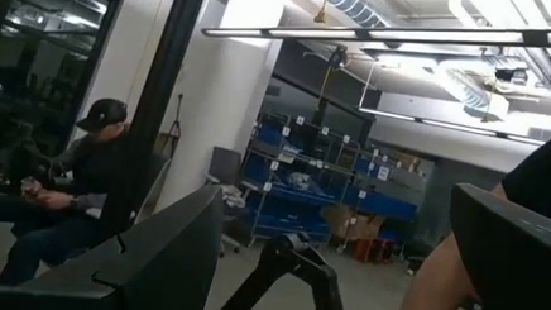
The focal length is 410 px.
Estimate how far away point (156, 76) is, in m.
0.65
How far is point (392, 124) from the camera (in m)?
5.78
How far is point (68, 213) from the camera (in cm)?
224.7
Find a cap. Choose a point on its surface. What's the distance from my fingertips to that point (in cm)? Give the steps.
Where the fingertips would meet: at (343, 198), depth: about 11.0 cm
Cap: at (108, 109), depth: about 237.5 cm
Forward = object depth - fingertip depth = 237.5 - 11.0 = 226.5 cm
Right of the fingertips: about -116.4 cm
Down from the fingertips: about -11.9 cm
Total distance = sqrt(forward^2 + right^2 + down^2) = sqrt(226.5^2 + (-116.4)^2 + (-11.9)^2) = 254.9 cm
